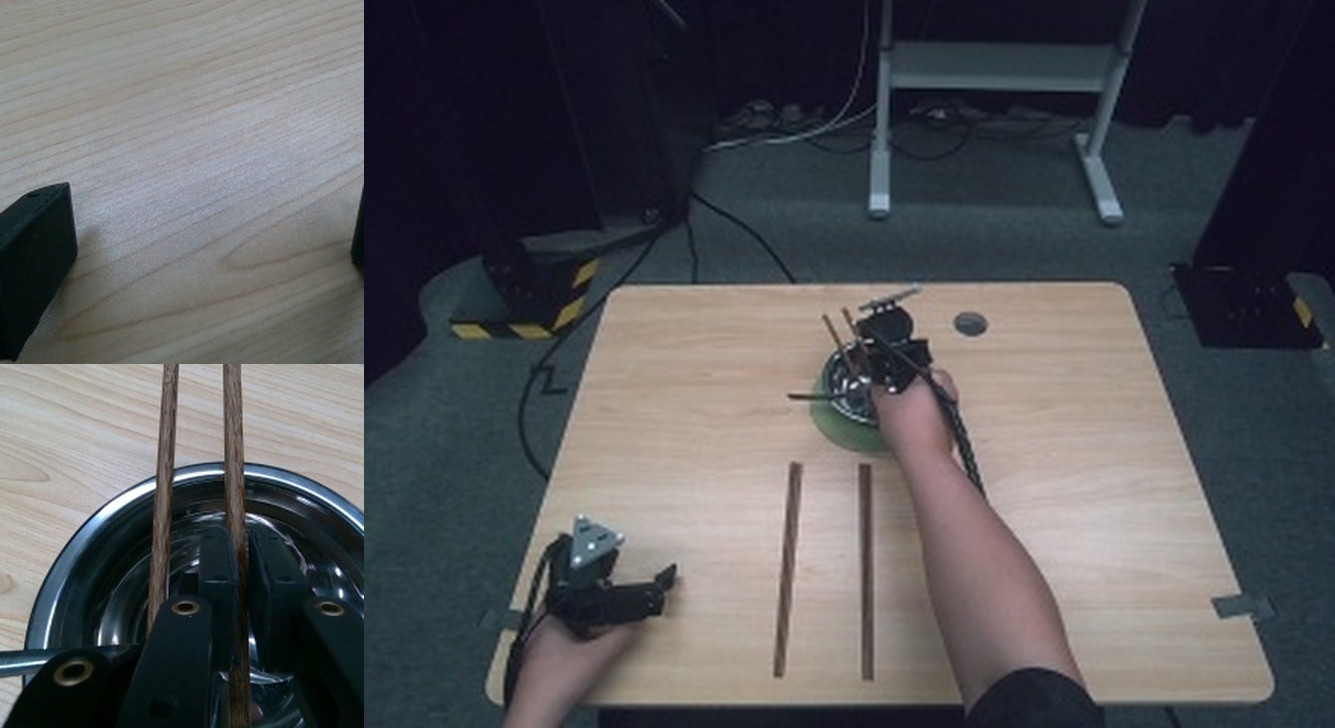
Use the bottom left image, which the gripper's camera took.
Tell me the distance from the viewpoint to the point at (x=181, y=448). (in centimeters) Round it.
Maybe 20 centimeters.
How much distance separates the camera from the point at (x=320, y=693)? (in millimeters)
Estimated at 64 millimeters.
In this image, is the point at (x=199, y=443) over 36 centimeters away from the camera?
No.
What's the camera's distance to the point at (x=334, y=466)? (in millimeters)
About 189 millimeters from the camera.
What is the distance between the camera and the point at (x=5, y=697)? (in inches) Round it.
Depth: 6 inches.
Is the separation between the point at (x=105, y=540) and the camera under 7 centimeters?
No.
